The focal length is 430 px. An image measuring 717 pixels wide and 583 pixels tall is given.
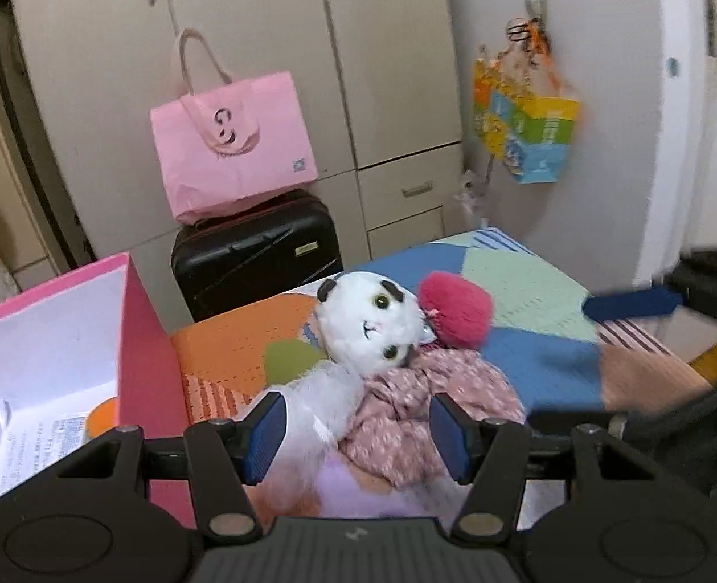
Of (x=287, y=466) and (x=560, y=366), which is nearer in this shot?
(x=287, y=466)

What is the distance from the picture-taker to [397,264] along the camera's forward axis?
0.426 meters

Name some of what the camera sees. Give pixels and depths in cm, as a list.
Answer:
- floral pink cloth [405,418]: 23.6 cm

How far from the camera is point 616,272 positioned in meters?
0.776

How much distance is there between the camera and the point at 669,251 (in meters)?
0.703

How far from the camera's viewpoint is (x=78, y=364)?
11.96 inches

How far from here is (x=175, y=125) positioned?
0.786 meters

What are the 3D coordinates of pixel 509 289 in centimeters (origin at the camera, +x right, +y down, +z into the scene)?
(13.6, -0.3, 36.8)

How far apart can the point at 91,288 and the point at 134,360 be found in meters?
0.116

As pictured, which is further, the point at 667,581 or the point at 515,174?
the point at 515,174

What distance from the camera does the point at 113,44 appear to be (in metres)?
0.693

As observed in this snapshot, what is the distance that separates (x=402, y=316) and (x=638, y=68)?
663 millimetres

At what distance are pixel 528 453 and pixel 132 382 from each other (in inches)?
7.37

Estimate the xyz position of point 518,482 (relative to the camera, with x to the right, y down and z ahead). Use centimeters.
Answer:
(3.1, 3.7, 7.2)

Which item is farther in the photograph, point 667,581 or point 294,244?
point 294,244

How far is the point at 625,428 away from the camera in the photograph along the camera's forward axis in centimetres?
12.5

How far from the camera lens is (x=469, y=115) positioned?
111.2cm

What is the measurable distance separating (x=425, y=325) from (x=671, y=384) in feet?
0.650
